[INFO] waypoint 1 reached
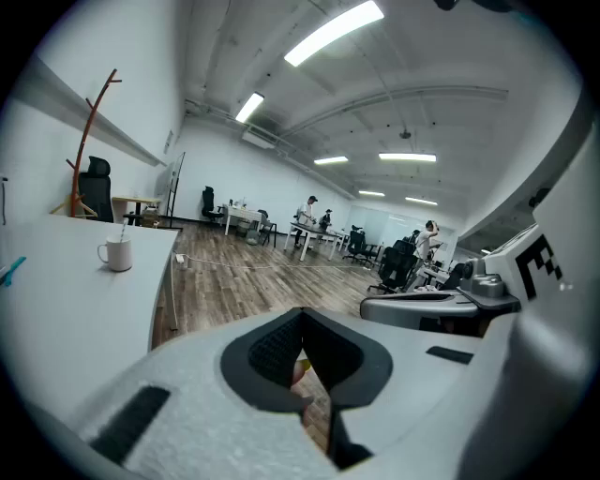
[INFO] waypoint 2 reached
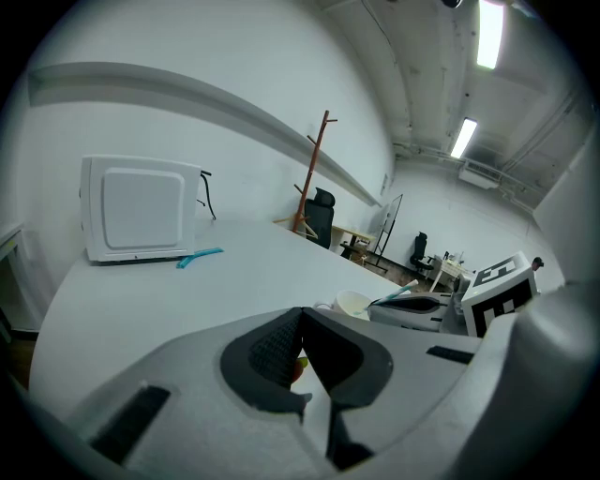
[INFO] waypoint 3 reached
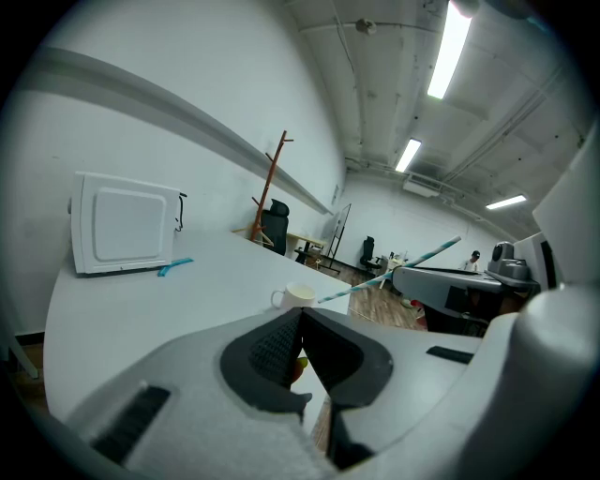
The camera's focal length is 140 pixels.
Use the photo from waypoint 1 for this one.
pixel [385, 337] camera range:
0.05 meters
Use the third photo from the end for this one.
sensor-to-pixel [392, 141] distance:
2.83 meters
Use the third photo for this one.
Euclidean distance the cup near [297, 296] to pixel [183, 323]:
0.26 meters
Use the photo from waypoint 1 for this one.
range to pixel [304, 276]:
2.43 meters
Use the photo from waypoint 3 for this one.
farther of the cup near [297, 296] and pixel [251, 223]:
Pixel [251, 223]
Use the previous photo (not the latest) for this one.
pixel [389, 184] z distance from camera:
3.44 meters
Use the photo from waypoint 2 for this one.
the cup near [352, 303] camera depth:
0.23 meters
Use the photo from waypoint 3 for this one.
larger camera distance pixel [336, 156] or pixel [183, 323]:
Pixel [336, 156]
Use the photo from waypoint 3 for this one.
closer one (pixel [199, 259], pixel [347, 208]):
Pixel [199, 259]
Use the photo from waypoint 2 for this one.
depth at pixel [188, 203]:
0.28 meters
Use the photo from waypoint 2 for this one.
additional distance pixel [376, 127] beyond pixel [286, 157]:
0.71 meters
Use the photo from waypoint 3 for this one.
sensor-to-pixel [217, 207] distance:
1.05 meters
